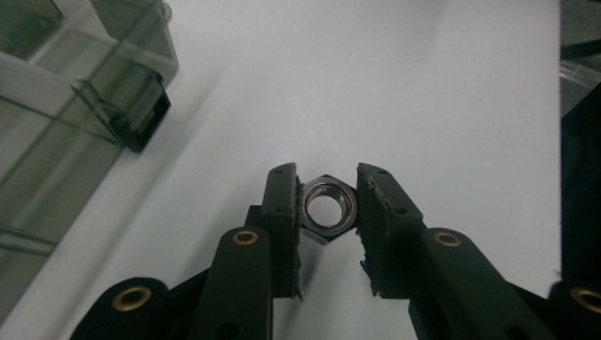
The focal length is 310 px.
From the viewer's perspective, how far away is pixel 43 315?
0.108 meters

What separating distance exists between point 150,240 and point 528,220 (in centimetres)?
17.5

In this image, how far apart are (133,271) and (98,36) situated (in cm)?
11.7

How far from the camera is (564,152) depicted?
26.7 cm

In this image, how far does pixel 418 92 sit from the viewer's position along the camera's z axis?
172 millimetres

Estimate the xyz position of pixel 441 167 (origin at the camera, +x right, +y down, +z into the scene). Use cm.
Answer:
(7.1, -0.1, 15.6)

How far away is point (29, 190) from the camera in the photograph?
0.089 meters

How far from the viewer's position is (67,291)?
0.111 m

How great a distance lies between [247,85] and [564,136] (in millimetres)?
295

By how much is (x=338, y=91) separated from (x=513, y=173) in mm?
102

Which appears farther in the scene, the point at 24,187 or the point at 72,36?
the point at 72,36

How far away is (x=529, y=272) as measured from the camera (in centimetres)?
14.1

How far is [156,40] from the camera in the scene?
12.1 centimetres

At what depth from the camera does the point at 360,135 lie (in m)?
0.156

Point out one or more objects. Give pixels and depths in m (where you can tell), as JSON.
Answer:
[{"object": "clear box", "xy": [63, 106]}, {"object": "nut", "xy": [326, 208], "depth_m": 0.130}]

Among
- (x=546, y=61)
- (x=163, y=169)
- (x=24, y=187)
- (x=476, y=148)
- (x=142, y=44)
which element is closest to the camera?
(x=24, y=187)

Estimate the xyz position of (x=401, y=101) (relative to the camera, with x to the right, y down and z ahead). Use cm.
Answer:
(5.5, -3.8, 16.8)

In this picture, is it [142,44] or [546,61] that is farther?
[546,61]
